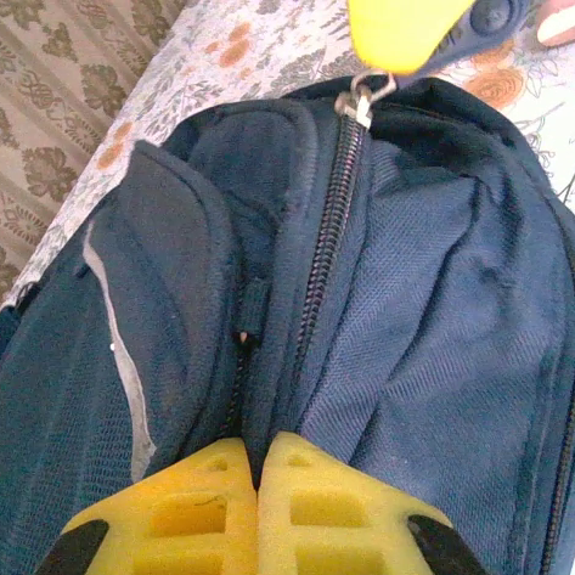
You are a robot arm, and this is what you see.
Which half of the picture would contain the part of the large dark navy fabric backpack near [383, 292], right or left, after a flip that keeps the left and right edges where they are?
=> right
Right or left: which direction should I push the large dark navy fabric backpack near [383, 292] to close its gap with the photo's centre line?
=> left
